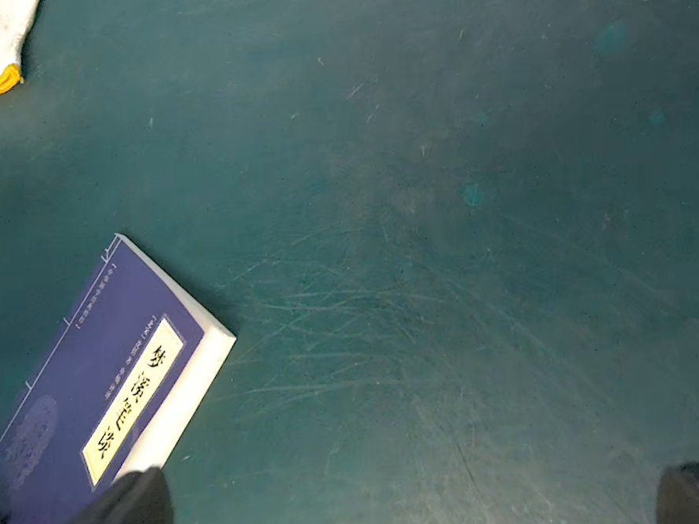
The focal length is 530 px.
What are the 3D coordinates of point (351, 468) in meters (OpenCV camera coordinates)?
(0.003, 0.107, 0.307)

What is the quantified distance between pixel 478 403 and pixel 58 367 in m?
0.304

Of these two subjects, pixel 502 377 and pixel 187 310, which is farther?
pixel 187 310

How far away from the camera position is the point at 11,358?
0.435 m

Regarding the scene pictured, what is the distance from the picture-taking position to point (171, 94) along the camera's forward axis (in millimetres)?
424

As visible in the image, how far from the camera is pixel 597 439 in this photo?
0.257 m

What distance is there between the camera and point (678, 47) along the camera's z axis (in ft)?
0.889

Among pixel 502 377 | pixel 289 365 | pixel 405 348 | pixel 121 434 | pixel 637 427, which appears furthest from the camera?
pixel 121 434

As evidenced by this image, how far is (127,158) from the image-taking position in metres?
0.429

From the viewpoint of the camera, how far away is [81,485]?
1.228 ft

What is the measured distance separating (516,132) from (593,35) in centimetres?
7.1

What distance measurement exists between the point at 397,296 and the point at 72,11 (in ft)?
1.346

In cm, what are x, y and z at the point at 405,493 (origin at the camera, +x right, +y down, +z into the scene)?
(3.2, 11.5, 29.2)

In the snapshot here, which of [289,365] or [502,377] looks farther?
[289,365]

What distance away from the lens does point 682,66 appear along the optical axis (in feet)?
0.881

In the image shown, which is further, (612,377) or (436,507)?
(436,507)

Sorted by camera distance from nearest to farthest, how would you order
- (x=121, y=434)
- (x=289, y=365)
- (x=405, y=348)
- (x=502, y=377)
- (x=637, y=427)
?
(x=637, y=427) → (x=502, y=377) → (x=405, y=348) → (x=289, y=365) → (x=121, y=434)

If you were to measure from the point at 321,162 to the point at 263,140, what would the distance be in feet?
0.169

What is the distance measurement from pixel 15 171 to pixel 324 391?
34.7 centimetres

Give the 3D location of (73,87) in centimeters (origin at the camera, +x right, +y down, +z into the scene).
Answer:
(-23.7, -14.3, 47.3)

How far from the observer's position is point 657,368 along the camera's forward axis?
9.88 inches

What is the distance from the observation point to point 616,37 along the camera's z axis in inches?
11.26

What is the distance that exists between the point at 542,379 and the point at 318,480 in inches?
5.41
